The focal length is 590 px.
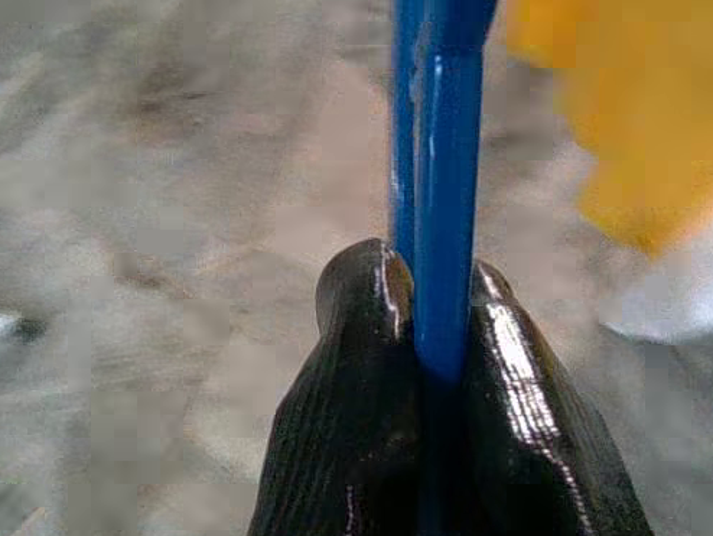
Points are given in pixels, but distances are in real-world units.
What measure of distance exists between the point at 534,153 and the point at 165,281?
0.621m

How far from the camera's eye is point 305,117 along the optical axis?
3.267 ft

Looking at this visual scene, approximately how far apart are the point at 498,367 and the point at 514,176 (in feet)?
3.051

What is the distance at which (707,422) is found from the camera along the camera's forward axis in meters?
0.804

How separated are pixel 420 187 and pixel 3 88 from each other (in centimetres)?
116.5

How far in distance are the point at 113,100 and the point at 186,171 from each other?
0.659 ft

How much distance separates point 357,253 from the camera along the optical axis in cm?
8.8

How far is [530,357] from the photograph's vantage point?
2.52 inches

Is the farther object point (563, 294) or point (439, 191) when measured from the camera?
point (563, 294)

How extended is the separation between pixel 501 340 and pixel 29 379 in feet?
2.964

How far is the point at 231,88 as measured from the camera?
1021mm

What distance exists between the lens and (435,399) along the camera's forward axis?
68mm

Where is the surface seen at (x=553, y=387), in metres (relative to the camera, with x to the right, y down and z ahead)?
(0.021, 0.013, 0.062)

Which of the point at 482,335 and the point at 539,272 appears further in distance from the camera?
the point at 539,272

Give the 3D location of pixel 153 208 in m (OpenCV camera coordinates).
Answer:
(-0.315, -0.091, 0.917)

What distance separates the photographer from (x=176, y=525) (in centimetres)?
73.1

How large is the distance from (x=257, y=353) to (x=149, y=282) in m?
0.197

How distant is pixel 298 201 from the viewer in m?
0.924

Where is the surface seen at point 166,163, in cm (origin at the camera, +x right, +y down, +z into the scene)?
(-30.5, -16.7, 95.1)

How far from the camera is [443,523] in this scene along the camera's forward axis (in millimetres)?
70
